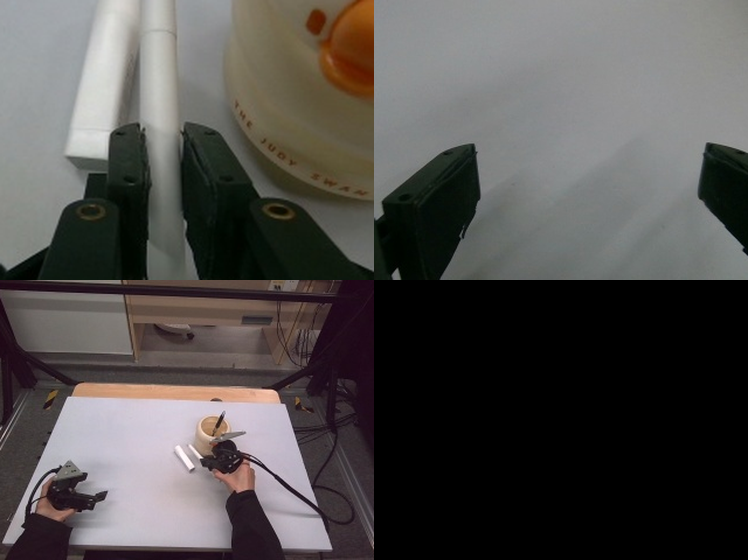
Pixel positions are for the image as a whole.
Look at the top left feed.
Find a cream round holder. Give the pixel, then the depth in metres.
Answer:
(359, 62), 0.074 metres

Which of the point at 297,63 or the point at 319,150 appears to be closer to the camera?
the point at 297,63

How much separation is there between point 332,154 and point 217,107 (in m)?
0.06

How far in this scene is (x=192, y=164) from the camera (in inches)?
3.58

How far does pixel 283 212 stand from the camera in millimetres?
76

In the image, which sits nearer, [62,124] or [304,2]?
[304,2]

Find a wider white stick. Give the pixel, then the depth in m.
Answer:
[104,72], 0.148 m

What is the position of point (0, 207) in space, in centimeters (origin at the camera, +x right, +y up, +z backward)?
(-7.9, -2.9, -14.5)

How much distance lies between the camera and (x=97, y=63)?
14.9 cm

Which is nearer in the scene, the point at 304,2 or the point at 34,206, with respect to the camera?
the point at 304,2

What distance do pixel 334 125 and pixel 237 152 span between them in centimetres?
5.8

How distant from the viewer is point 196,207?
87 millimetres

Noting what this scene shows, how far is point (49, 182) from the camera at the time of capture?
150 millimetres

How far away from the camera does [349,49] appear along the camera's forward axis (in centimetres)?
7.4

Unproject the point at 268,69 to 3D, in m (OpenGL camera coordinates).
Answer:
(0.023, 0.021, -0.109)

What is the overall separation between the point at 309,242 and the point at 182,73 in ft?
0.39

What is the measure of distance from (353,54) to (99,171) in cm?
10.6

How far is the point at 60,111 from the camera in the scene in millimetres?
163

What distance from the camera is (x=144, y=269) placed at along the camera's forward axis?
0.08m

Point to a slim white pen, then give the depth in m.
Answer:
(159,72), 0.099 m
